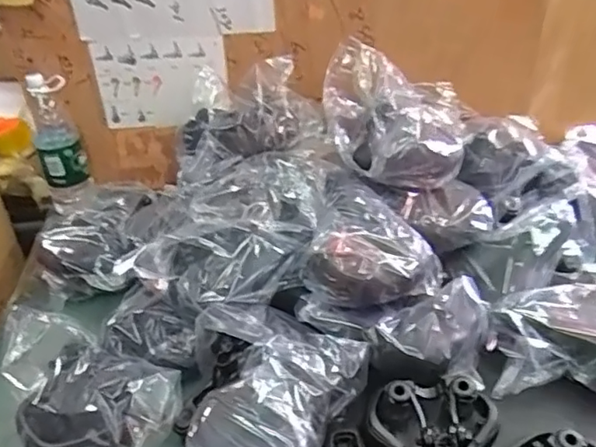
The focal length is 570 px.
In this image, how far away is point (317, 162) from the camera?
3.359 ft

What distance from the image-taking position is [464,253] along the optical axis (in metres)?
1.001

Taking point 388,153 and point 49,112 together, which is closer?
point 388,153

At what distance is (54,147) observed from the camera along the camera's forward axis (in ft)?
4.212

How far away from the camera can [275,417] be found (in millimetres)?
721

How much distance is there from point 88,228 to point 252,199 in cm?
34.5

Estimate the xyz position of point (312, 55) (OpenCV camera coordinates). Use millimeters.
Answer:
(34, -362, 1266)

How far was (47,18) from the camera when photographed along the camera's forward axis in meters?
1.226

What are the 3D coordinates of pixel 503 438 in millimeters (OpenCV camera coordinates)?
(311, 326, 825)

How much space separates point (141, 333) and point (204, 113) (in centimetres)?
56.3

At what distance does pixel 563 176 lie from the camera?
1.073 m

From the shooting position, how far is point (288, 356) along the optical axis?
2.550 feet

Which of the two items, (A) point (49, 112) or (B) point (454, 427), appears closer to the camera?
(B) point (454, 427)

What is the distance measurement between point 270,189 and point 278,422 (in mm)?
447

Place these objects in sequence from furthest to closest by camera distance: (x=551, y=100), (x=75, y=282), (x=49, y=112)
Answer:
(x=551, y=100) > (x=49, y=112) > (x=75, y=282)

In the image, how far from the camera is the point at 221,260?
893mm

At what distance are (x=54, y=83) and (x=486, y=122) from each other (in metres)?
0.949

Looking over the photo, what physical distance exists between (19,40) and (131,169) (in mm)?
351

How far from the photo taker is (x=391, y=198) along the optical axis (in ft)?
3.349

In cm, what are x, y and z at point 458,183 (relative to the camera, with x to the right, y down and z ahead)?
(30.9, -7.5, 108.1)

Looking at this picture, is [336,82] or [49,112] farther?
[49,112]

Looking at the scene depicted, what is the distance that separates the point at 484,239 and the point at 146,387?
2.008 ft

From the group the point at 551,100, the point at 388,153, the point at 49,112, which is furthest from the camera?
the point at 551,100
